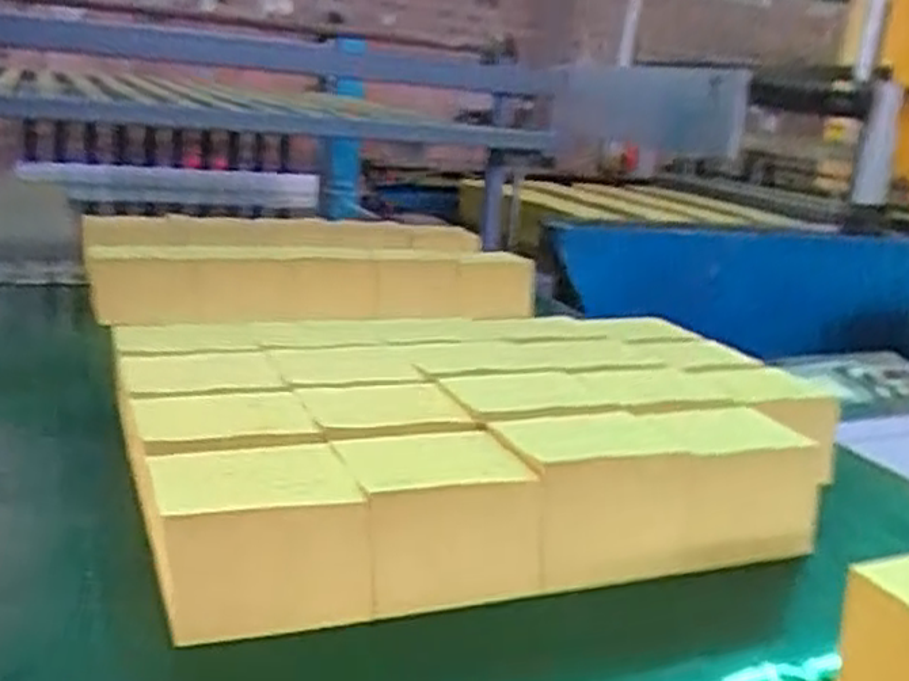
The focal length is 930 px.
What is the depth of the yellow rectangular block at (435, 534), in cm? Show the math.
Endpoints: (355, 481), (538, 481)
Actual span ≈ 16.6 cm
Span in the image = 538 - 355 = 183 px
Depth = focal length · actual span / span in the image = 930 · 16.6 / 183 = 84.4 cm
